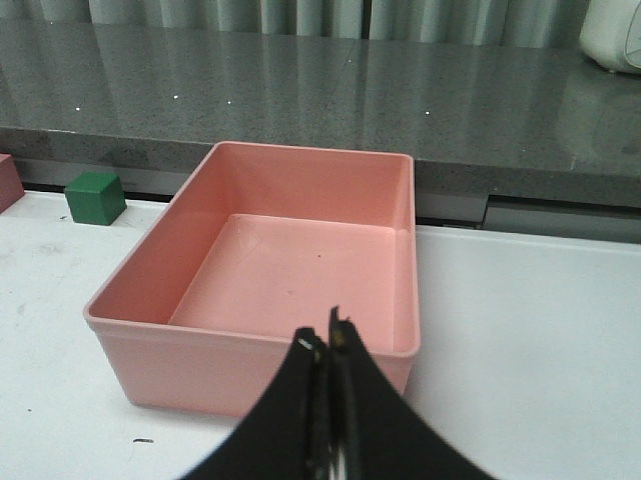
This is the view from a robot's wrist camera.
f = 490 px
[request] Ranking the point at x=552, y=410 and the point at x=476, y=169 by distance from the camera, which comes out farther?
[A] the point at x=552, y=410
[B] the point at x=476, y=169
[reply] B
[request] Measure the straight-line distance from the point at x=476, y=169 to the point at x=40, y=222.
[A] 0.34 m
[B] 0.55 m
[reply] B
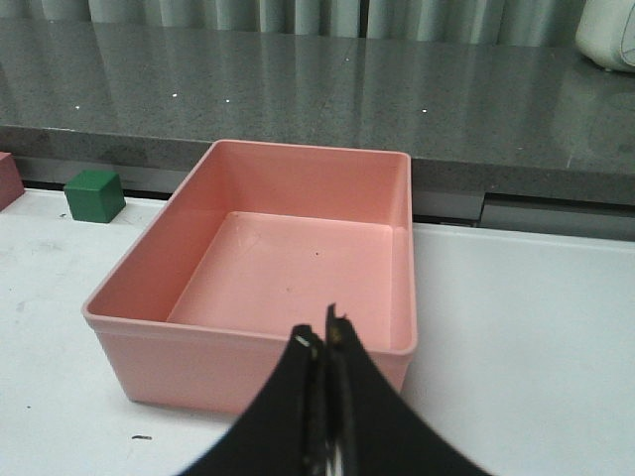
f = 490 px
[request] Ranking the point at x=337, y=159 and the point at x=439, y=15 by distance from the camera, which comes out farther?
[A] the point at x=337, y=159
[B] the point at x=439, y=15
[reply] B
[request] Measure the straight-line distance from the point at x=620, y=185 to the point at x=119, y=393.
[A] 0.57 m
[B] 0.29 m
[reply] A
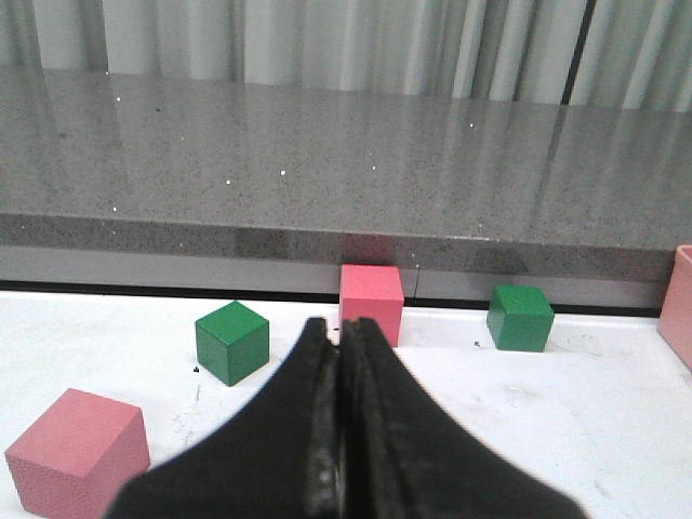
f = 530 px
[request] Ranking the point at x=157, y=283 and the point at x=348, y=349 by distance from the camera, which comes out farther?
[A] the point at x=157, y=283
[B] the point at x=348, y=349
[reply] A
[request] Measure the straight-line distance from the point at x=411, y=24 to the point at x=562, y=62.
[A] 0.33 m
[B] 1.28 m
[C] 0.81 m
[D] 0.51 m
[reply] A
